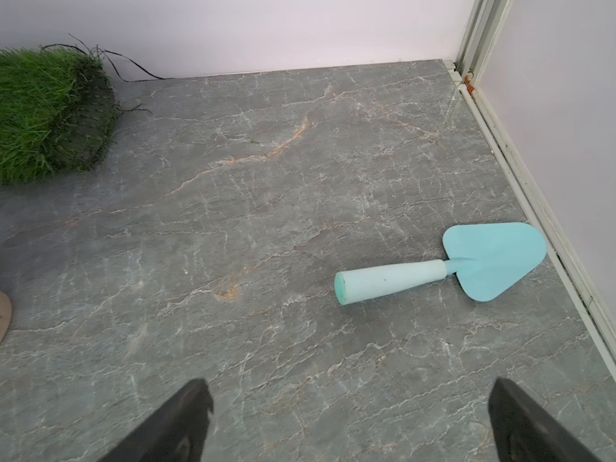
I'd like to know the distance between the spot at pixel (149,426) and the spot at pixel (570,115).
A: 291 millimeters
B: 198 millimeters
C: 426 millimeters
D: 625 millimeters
C: 426 millimeters

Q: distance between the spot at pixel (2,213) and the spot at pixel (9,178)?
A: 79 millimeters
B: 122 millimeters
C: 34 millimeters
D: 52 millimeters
C: 34 millimeters

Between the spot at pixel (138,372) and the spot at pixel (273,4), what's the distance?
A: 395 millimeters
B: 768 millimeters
A: 395 millimeters

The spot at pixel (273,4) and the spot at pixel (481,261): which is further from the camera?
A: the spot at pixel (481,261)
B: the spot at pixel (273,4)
B: the spot at pixel (273,4)

